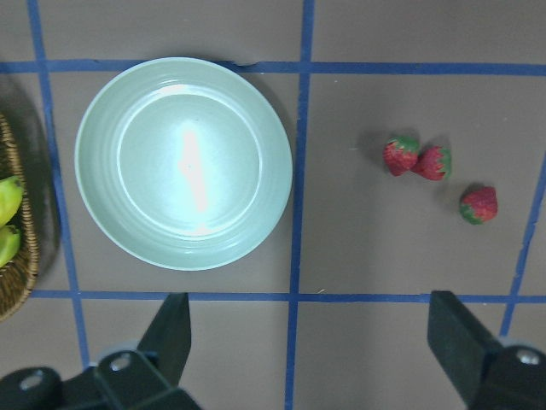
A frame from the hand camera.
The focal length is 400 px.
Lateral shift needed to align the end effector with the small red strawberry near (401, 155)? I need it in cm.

9.2cm right, roughly.

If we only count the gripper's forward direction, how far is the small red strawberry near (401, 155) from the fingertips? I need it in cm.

Still 21.1cm.

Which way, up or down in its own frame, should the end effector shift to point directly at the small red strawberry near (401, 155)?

Shift up.

